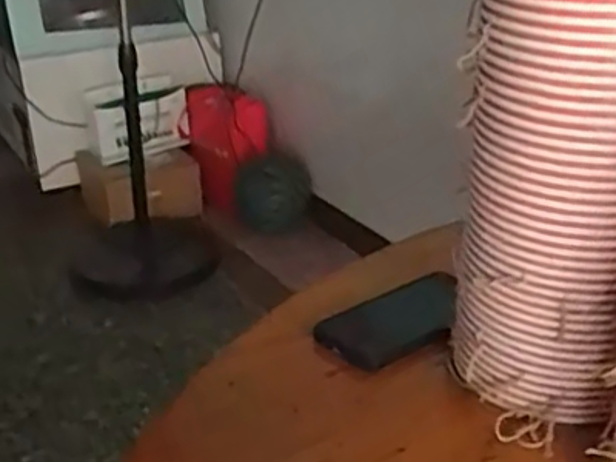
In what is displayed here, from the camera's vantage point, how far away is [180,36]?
9.045ft

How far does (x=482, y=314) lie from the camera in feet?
2.026

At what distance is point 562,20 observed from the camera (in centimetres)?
52.4

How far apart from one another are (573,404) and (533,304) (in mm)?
82

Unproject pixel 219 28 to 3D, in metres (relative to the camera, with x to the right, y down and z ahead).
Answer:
(-0.261, -0.597, 2.671)

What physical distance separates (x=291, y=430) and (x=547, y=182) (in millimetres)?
249

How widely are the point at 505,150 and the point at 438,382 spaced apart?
199mm

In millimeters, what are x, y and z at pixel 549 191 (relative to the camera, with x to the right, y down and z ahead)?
(159, -25, 572)

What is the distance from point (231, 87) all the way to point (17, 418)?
128.9cm

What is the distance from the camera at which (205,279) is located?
95.40 inches

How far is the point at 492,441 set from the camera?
59.8cm

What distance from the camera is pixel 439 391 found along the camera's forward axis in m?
0.661

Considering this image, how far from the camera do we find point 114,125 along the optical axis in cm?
284.5

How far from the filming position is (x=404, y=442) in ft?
1.973

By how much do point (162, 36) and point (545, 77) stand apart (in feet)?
7.572

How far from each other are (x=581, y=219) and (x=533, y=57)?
0.109 metres

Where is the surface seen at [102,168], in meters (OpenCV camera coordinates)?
(-0.660, -0.195, 2.851)

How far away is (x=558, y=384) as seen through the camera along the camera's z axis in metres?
0.603
